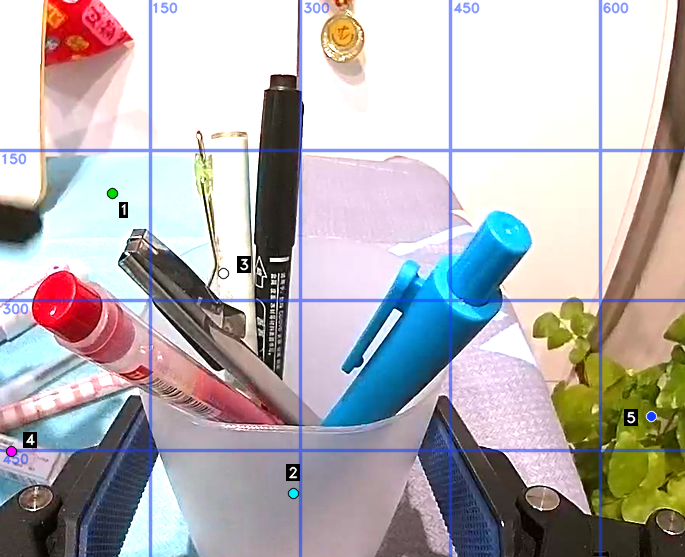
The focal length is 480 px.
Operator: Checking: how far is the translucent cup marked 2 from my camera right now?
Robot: ~3.6 inches
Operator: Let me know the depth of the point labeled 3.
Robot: ~4.9 inches
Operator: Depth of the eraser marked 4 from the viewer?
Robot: ~5.8 inches
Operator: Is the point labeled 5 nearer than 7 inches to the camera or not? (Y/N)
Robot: N
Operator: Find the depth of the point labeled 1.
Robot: ~14.5 inches
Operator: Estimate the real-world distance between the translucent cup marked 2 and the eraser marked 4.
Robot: ~5.3 inches
